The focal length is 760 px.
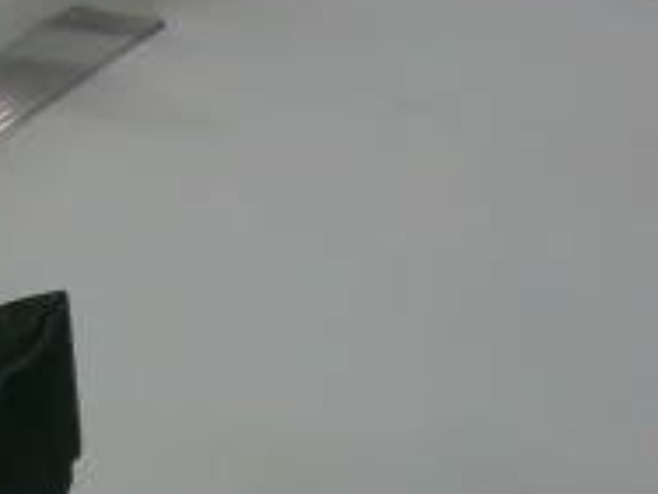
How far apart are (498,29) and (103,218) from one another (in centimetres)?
21.2

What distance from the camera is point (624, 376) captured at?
0.22m

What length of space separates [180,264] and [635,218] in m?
0.16

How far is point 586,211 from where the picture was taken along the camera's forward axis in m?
0.27

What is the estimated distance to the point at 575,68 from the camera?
342 millimetres

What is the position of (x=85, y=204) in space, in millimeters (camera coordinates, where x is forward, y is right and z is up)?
(331, -106, 18)

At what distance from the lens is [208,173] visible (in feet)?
1.09

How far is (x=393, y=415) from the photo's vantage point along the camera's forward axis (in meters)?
0.22

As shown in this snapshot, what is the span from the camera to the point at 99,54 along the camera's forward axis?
44.6 centimetres

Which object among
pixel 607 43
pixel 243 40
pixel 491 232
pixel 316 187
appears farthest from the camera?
pixel 243 40

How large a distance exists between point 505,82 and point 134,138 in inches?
6.88

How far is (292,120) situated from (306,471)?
0.19 metres

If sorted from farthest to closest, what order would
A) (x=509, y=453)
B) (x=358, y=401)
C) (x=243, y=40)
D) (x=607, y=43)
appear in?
(x=243, y=40), (x=607, y=43), (x=358, y=401), (x=509, y=453)

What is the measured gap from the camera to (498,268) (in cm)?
25.8

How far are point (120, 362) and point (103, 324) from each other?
0.87 inches

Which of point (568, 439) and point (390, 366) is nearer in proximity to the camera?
point (568, 439)

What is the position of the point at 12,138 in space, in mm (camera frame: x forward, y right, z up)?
(389, -163, 56)

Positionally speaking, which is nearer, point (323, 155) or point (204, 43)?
point (323, 155)

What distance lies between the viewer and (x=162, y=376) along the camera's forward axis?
24.6 cm

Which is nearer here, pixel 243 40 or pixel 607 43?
pixel 607 43

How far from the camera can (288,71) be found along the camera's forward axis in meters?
0.39

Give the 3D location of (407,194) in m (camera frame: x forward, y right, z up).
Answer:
(0.297, 0.030, 0.020)

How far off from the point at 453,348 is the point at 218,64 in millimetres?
235
